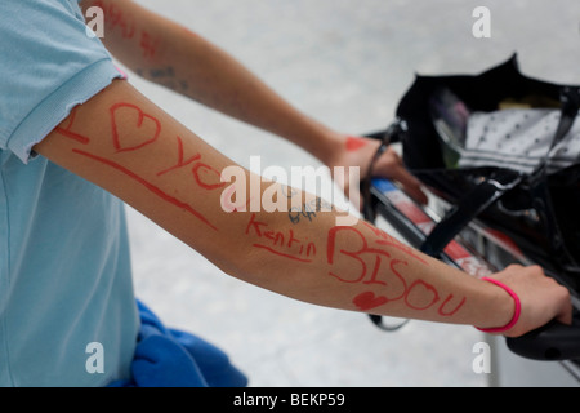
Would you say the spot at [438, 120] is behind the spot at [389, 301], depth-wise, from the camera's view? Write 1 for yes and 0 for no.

1

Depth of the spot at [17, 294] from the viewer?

Looks like 1.29 meters.

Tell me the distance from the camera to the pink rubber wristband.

It's roughly 1.31 meters from the lens.

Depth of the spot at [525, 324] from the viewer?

1.32 meters.

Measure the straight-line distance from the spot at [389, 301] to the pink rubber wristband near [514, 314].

Around 0.17 meters.

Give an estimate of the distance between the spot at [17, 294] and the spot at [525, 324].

Roughly 0.56 meters.

